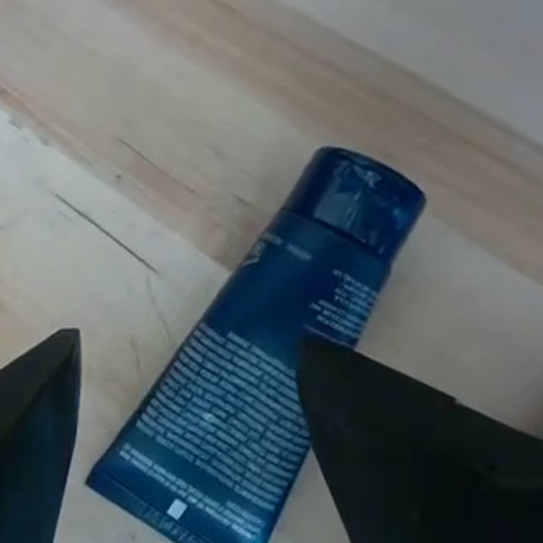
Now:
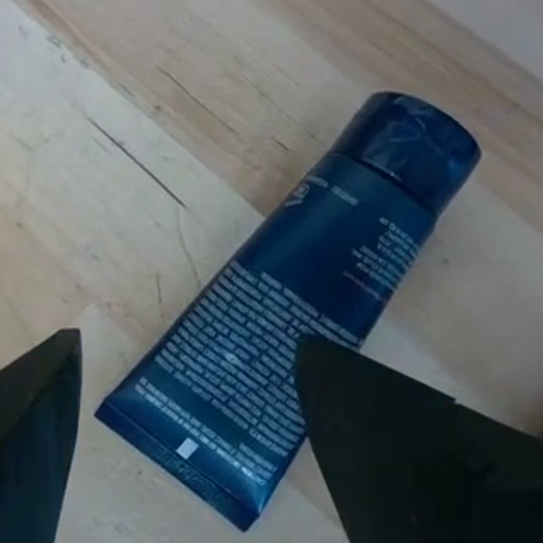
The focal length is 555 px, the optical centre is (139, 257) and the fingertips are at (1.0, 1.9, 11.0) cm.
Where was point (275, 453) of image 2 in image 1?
[262, 507]
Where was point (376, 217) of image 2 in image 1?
[330, 270]
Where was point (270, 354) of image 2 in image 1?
[246, 411]
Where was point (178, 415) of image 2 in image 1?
[164, 478]
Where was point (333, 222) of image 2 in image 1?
[290, 278]
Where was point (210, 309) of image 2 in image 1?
[184, 372]
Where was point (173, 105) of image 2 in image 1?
[133, 172]
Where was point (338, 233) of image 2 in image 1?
[296, 288]
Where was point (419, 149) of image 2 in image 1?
[363, 202]
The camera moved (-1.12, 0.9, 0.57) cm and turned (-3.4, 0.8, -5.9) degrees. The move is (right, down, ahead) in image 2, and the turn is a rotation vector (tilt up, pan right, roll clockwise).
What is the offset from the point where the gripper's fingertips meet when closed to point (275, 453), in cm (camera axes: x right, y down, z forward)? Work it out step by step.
Match in image 1: (262, 507)
Lens distortion: small
Without the rotation = (262, 507) rotated by (3.4, -0.8, 5.9) degrees = (227, 478)
Shift in x = 227 - 275 = -48 px
Pixels from centre = 227 - 139 = 88 px
Depth = (focal length · move right - pixels from centre · move ahead) / shift = (555 · (-1.12) - 88 · 0.57) / (-48) = (-621.6 - 50.16) / (-48) = -671.76 / (-48) = 14.0 cm
Right of the camera = (x - centre x) · depth / focal length = (275 - 139) · 14.0 / 555 = 3.4 cm
Down from the camera = (y - centre y) · depth / focal length = (453 - 257) · 14.0 / 555 = 4.9 cm
From the fingertips = (right, down, depth) - fingertips = (3.4, 4.9, 14.0) - (1.0, 1.9, 11.0) = (2.4, 3.0, 3.0) cm
Between the fingers? no
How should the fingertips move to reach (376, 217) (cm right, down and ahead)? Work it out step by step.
Match in image 1: (330, 270)
Lens distortion: small
Without the rotation = (330, 270) rotated by (3.4, -0.8, 5.9) degrees = (321, 256)
Shift in x = 321 - 376 = -55 px
Pixels from centre = 321 - 139 = 182 px
Depth = (focal length · move right - pixels from centre · move ahead) / shift = (555 · (-1.12) - 182 · 0.57) / (-55) = (-621.6 - 103.74) / (-55) = -725.34 / (-55) = 13.2 cm
Right of the camera = (x - centre x) · depth / focal length = (376 - 139) · 13.2 / 555 = 5.6 cm
Down from the camera = (y - centre y) · depth / focal length = (217 - 257) · 13.2 / 555 = -1.0 cm
From the fingertips = (right, down, depth) - fingertips = (5.6, -1.0, 13.2) - (1.0, 1.9, 11.0) = (4.6, -2.9, 2.2) cm
Between the fingers? no
